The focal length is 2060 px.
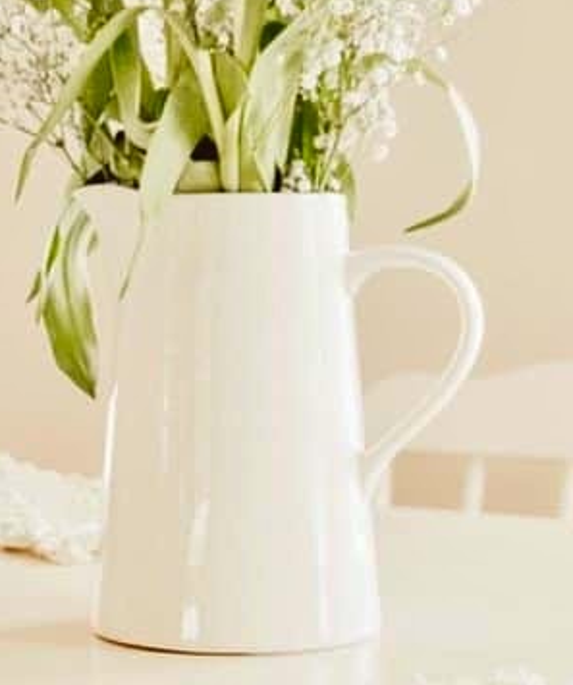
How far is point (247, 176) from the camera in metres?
1.01

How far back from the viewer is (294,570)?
3.25ft

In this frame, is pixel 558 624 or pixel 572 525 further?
pixel 572 525

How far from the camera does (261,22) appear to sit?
3.25 ft

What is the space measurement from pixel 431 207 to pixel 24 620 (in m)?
1.58

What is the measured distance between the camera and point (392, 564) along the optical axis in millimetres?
1256

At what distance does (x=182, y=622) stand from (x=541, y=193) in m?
1.57

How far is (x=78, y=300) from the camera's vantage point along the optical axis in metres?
1.07

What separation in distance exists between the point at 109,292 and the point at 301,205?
11 cm

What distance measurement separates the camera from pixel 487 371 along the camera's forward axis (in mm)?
2534

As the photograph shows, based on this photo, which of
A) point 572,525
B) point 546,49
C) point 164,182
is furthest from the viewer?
point 546,49

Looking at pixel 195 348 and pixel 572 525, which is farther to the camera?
pixel 572 525

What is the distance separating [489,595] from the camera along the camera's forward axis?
3.79ft

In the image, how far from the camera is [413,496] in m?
2.57

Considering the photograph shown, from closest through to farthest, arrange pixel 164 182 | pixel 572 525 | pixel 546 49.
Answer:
pixel 164 182
pixel 572 525
pixel 546 49

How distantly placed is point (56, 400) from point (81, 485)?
1.30m

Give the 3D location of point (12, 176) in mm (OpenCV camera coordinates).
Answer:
(-392, -237, 2928)

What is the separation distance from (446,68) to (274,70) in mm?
1584

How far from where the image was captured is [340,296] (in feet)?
3.37

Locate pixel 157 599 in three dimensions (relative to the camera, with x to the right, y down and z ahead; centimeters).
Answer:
(-6, 12, 99)

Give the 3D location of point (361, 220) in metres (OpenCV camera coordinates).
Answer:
(0.10, -0.15, 2.62)

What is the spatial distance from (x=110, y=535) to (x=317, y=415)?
0.39ft
